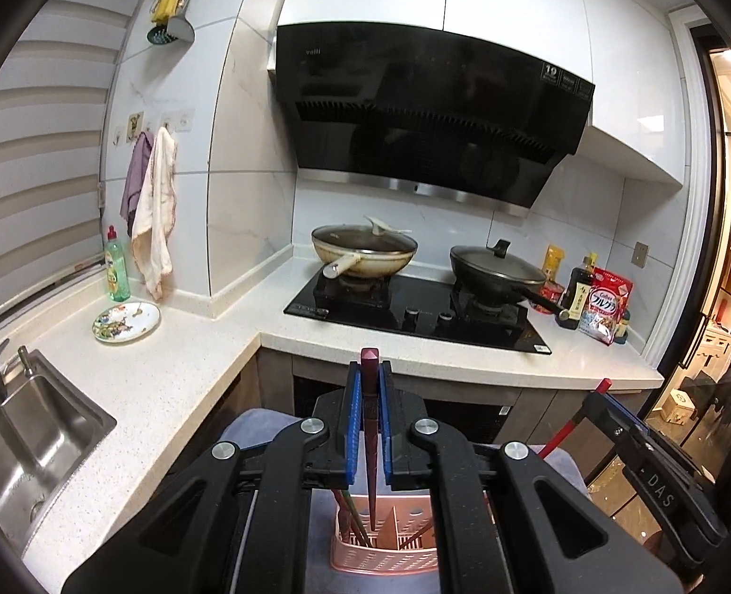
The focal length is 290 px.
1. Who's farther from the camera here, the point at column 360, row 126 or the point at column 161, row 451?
The more distant is the point at column 360, row 126.
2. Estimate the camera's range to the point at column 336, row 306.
Maybe 80.3 cm.
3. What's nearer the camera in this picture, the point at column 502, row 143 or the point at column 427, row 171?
The point at column 502, row 143 is the nearer one.
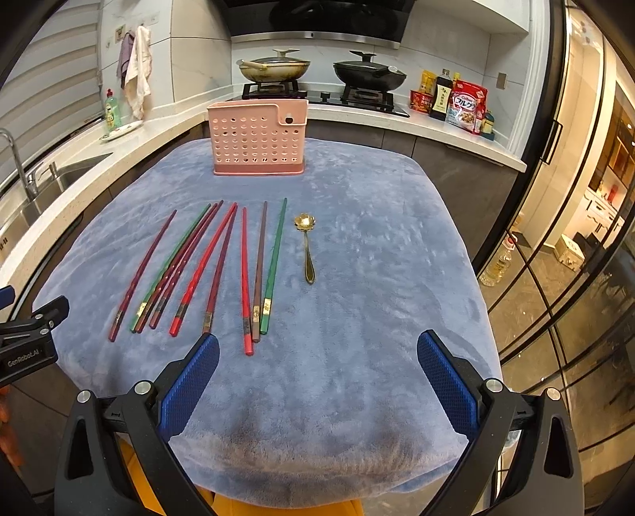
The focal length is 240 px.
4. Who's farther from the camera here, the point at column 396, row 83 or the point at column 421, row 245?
The more distant is the point at column 396, row 83.
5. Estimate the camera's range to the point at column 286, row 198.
Maybe 39.7 cm.
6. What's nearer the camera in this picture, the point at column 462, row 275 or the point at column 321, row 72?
The point at column 462, row 275 is the nearer one.
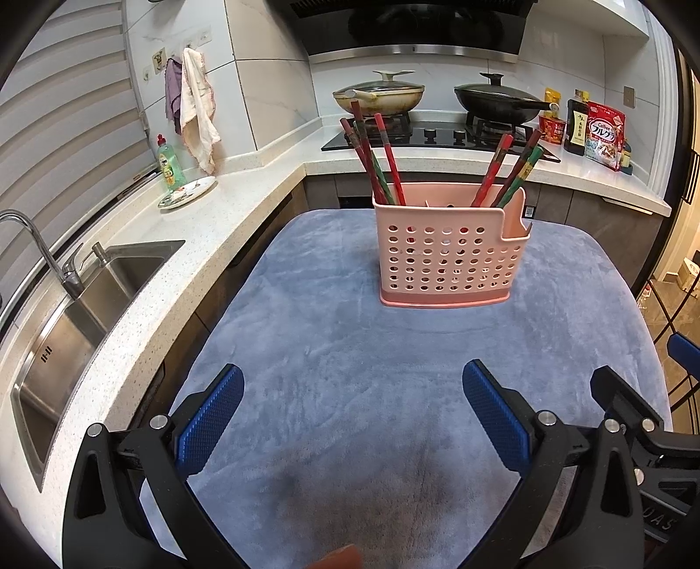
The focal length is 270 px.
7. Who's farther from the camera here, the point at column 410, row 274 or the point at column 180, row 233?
The more distant is the point at column 180, row 233.
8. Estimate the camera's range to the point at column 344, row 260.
Maybe 43.0 cm.
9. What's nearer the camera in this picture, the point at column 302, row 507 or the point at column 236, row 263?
The point at column 302, row 507 is the nearer one.
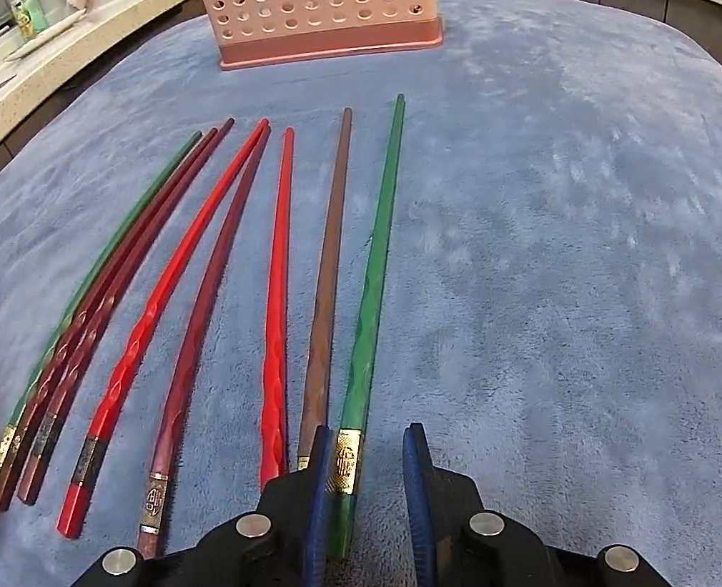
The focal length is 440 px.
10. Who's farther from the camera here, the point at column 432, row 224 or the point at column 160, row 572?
The more distant is the point at column 432, row 224.
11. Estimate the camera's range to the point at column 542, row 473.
Maybe 11.5 cm.
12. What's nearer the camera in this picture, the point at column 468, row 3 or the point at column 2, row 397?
The point at column 2, row 397 is the nearer one.
